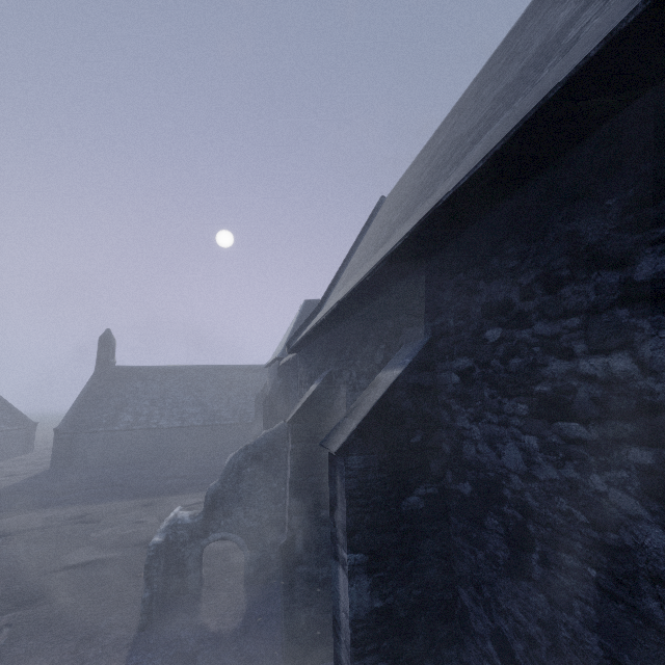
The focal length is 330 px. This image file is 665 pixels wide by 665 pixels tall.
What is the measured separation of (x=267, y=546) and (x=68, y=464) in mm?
27714

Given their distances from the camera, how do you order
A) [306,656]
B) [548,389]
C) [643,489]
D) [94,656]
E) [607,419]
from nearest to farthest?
[643,489], [607,419], [548,389], [306,656], [94,656]

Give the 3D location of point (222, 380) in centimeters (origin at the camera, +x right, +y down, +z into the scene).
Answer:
(-1223, 539, 3709)

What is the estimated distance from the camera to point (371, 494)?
3.28 metres

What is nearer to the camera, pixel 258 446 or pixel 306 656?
pixel 306 656

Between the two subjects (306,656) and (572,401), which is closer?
(572,401)

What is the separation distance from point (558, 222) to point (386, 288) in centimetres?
279

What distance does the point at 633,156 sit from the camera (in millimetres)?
1849

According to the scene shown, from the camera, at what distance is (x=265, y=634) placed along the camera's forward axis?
7609 millimetres

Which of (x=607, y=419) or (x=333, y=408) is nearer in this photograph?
(x=607, y=419)

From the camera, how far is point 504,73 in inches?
211

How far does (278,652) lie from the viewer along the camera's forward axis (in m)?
7.07

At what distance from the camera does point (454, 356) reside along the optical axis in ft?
11.0

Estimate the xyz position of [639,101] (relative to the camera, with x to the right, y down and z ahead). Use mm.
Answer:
(1685, -1268, 1824)

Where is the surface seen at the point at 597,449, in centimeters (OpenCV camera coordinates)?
(160, 70, 200)

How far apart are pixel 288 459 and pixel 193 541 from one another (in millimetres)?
4768

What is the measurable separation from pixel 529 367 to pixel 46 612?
42.5ft

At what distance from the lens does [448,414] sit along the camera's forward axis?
344 centimetres

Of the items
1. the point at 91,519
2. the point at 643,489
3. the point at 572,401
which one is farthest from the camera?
the point at 91,519

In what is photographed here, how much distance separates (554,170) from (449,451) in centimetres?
261

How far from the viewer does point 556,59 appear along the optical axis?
3295 millimetres

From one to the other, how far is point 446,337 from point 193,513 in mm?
9990

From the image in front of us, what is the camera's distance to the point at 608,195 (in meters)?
1.97
